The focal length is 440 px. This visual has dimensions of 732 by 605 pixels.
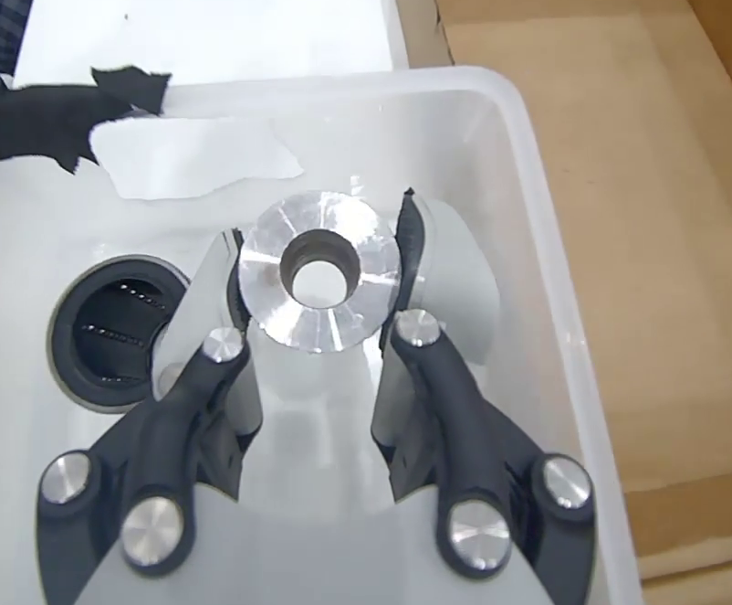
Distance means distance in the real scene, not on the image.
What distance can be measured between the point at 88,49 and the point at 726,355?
0.398 meters

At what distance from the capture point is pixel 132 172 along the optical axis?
0.526ft

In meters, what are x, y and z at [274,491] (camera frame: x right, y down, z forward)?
(-0.041, 0.080, 0.198)

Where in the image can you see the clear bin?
(542, 205)

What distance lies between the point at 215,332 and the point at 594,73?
0.277m

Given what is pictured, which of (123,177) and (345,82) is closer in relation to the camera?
(345,82)

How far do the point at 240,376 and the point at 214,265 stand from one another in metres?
0.033

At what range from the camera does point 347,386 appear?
0.687 ft

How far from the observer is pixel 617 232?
0.231m

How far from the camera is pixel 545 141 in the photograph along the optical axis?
24.0 cm

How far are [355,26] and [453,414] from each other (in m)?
0.264

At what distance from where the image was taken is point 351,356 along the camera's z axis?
212mm

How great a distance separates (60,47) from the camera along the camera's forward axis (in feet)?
0.785

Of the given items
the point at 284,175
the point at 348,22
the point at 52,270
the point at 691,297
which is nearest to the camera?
the point at 284,175

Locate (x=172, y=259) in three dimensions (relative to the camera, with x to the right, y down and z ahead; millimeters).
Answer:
(-99, -21, 213)

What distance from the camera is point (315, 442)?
0.204 m

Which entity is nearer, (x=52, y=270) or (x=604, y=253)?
(x=52, y=270)

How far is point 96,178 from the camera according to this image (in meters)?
0.160

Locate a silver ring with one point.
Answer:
(320, 279)
